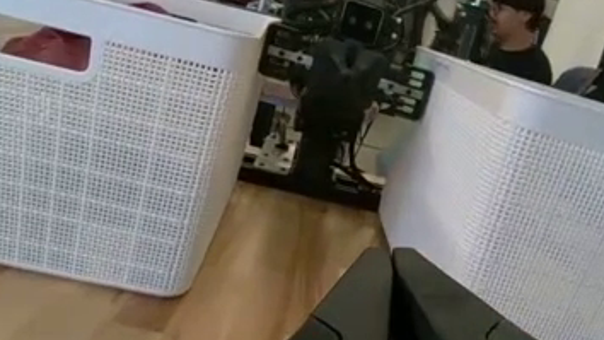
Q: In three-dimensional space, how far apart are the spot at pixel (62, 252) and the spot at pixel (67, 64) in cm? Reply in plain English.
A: From the spot at pixel (62, 252) to the spot at pixel (67, 64) it is 17.2 centimetres.
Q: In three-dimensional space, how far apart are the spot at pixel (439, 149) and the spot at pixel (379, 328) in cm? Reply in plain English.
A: From the spot at pixel (439, 149) to the spot at pixel (379, 328) it is 44.3 centimetres.
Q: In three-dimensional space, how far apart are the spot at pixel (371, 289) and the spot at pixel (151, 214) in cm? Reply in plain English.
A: From the spot at pixel (371, 289) to the spot at pixel (151, 214) it is 35.6 centimetres.
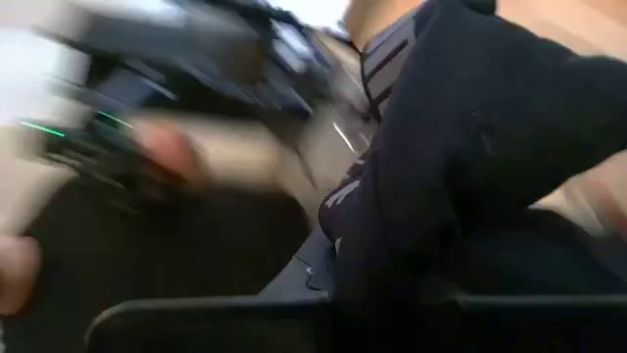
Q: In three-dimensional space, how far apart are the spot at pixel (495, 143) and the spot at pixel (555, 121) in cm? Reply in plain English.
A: From the spot at pixel (495, 143) to the spot at pixel (555, 121) it is 1.4 centimetres.
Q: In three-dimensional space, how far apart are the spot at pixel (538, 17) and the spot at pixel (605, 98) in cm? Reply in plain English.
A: From the spot at pixel (538, 17) to the spot at pixel (605, 98) it is 49.4 centimetres.
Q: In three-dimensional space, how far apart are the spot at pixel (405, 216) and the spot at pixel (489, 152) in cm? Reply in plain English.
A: From the spot at pixel (405, 216) to the spot at pixel (489, 152) it is 2.4 centimetres.
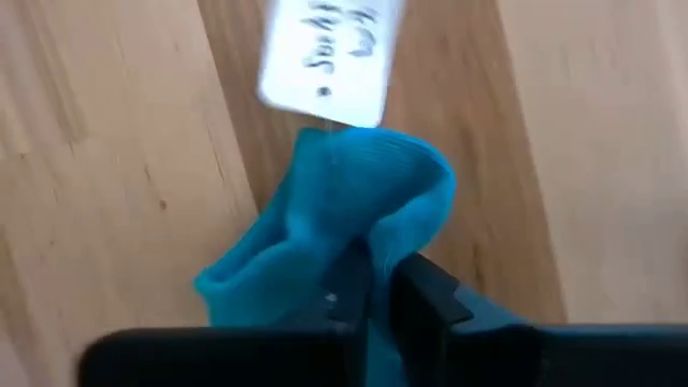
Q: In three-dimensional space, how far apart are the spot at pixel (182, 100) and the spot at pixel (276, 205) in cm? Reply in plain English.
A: From the spot at pixel (182, 100) to the spot at pixel (276, 205) it is 4.6 centimetres.
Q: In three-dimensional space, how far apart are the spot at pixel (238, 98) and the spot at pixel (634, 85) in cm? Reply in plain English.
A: From the spot at pixel (238, 98) to the spot at pixel (634, 85) it is 12.1 centimetres.
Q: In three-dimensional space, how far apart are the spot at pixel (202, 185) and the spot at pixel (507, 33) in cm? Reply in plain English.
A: From the spot at pixel (202, 185) to the spot at pixel (507, 33) it is 10.6 centimetres.
